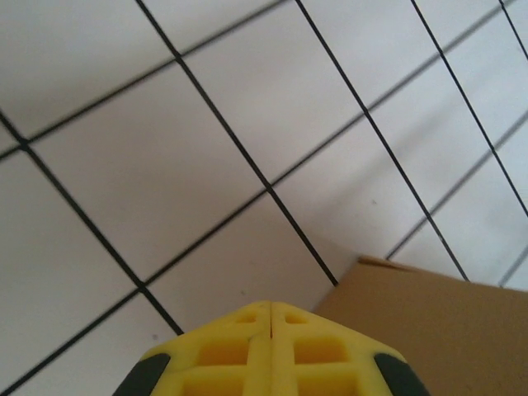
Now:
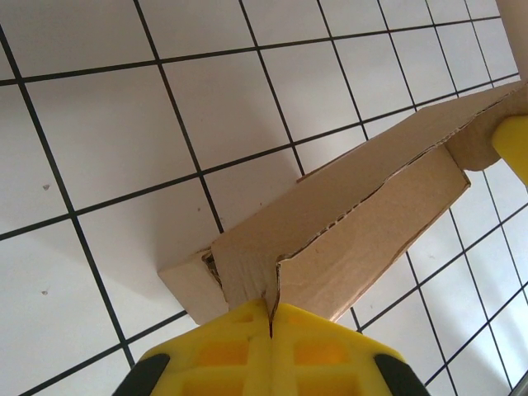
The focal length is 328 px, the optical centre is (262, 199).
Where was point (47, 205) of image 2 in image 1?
out of view
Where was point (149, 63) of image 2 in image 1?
[11, 154]
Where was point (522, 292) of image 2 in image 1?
out of view
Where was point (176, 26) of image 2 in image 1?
[36, 74]
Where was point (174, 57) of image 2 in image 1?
[48, 127]
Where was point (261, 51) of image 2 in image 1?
[186, 60]
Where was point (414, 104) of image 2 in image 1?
[440, 50]
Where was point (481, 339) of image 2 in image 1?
out of view
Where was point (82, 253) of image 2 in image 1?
out of view
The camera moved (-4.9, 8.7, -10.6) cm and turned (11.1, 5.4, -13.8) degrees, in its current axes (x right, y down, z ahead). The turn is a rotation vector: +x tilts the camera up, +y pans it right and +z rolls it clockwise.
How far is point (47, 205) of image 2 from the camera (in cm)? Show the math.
Same point in image 1: out of view, so can't triangulate
Depth by eye ~ 22.4 cm
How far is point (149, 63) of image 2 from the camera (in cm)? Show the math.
Same point in image 1: (11, 154)
Lens distortion: small
Corrected for the turn = (11, 154) rotated by (-11.1, -5.4, 13.8) degrees = (-22, 151)
Shift in x = -22 - 149 = -171 px
Pixels from centre = -22 - 262 = -284 px
Depth = (focal length * move right - pixels from centre * move ahead) / shift = (328 * (-4.9) - (-284) * (-10.6)) / (-171) = (-1607.2 - 3010.4) / (-171) = -4617.6 / (-171) = 27.0 cm
